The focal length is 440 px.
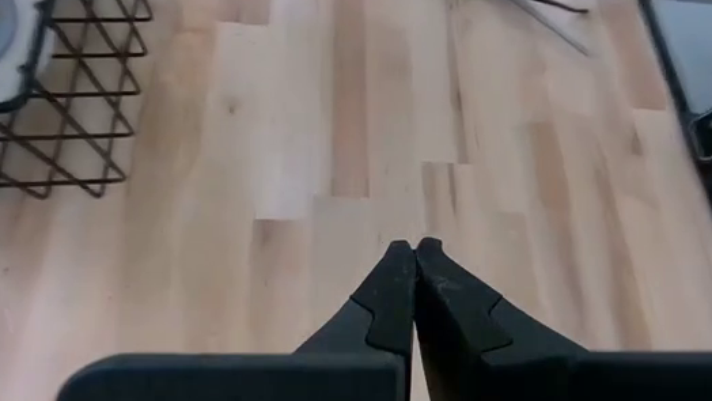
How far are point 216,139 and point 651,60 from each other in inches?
17.68

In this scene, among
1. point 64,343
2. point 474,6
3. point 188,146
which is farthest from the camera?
point 474,6

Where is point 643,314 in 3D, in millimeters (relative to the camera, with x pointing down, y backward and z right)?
(92, -344, 231)

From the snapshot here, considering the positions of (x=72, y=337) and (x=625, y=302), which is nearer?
(x=72, y=337)

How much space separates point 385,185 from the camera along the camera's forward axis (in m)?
0.354

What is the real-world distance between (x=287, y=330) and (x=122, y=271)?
11.7 centimetres

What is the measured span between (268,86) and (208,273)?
0.162 metres

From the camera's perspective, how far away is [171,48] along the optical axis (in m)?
0.371

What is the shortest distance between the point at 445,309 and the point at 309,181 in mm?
278

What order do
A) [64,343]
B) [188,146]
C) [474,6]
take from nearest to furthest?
[64,343] → [188,146] → [474,6]

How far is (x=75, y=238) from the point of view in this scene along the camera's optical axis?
1.005ft

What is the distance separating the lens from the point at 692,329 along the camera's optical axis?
34.5 centimetres

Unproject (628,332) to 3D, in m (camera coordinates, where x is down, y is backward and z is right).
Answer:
(0.103, -0.336, 0.214)

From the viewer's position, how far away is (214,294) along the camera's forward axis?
12.04 inches

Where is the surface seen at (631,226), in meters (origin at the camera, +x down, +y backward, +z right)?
(0.023, -0.372, 0.240)

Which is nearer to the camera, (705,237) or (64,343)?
(64,343)

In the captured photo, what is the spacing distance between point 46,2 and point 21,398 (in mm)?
231

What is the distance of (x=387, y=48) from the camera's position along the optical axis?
40.5 cm

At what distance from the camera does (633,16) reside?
0.471 metres

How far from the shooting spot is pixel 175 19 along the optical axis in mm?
382

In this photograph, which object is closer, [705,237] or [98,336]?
[98,336]

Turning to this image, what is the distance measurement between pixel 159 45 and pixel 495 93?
29.8cm

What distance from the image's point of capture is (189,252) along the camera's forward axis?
31.4cm
